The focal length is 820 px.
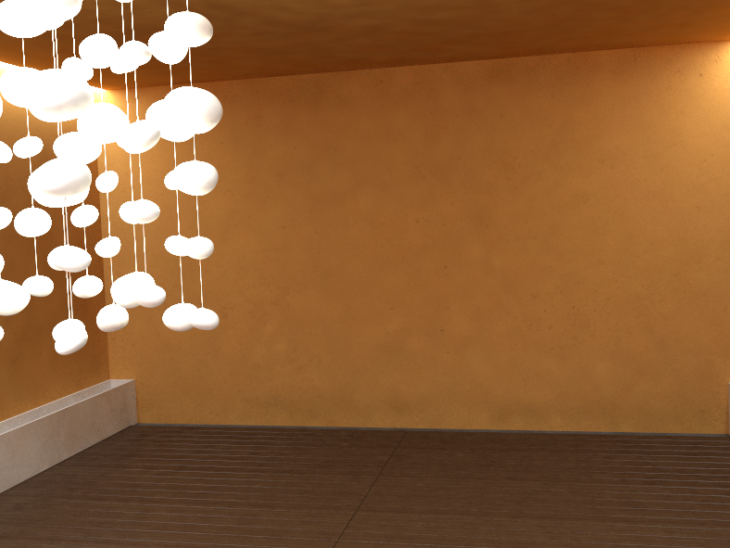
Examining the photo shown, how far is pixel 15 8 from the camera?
2.24m

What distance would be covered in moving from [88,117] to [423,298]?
469 cm

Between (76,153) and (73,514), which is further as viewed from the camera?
(73,514)

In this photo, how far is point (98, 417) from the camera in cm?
683

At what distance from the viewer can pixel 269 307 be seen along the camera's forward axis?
7114 millimetres

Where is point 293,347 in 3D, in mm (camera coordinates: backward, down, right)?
(-7093, 631, -619)

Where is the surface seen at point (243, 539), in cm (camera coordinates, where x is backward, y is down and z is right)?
(-463, 148, -68)

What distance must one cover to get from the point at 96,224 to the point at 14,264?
1.23 meters

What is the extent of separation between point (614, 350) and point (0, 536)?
4.54 meters

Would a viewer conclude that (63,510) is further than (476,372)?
No

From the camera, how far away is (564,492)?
5.18 meters

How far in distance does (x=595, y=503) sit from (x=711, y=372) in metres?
2.00

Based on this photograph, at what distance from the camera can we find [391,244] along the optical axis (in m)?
6.84

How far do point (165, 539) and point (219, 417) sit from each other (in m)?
2.64

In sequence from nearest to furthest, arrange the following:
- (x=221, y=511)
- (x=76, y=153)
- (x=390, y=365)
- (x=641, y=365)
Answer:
(x=76, y=153) < (x=221, y=511) < (x=641, y=365) < (x=390, y=365)

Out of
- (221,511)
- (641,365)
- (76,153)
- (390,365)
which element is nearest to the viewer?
(76,153)

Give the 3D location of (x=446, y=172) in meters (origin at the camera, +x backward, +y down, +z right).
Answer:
(-6.69, -0.82, 0.66)

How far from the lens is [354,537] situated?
459cm

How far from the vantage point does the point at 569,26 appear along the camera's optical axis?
17.9ft

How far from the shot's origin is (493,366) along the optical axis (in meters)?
6.73

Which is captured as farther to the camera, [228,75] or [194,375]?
[194,375]

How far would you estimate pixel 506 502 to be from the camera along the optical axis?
5.05m

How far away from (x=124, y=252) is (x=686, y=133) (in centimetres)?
483
